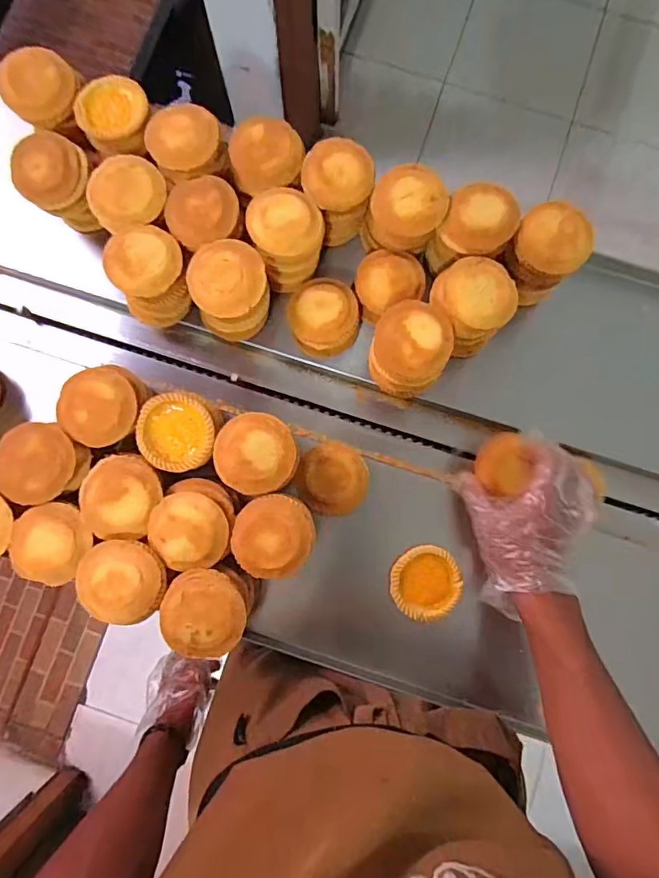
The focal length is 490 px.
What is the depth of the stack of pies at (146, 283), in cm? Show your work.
Endpoints: (150, 225), (150, 327)
Physical size ≈ 10.4 cm
Size in the image = 327 - 225 = 102 px
Depth = focal length × physical size / size in the image = 490 × 10.4 / 102 = 50.0 cm
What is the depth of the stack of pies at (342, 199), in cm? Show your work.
Endpoints: (338, 136), (337, 247)
Physical size ≈ 11.4 cm
Size in the image = √((338 - 337)² + (247 - 136)²) = 111 px
Depth = focal length × physical size / size in the image = 490 × 11.4 / 111 = 50.3 cm
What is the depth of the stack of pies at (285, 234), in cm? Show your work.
Endpoints: (283, 187), (283, 293)
Physical size ≈ 10.8 cm
Size in the image = 293 - 187 = 106 px
Depth = focal length × physical size / size in the image = 490 × 10.8 / 106 = 49.9 cm
